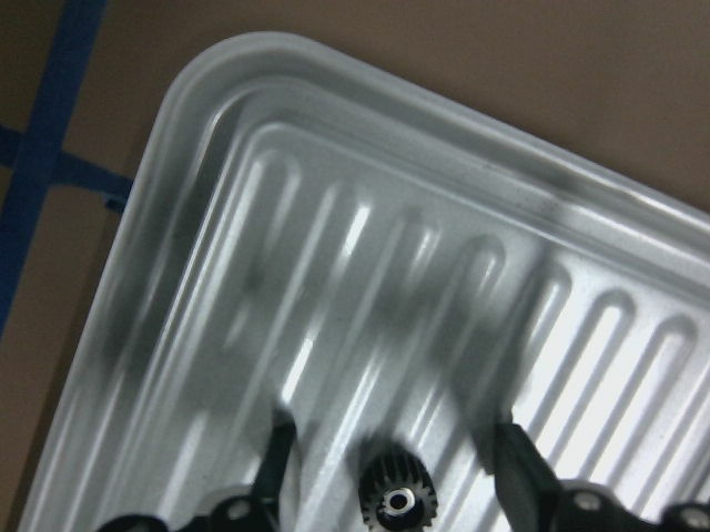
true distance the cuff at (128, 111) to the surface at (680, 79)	no cuff in this image
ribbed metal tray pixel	(222, 67)
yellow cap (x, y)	not found
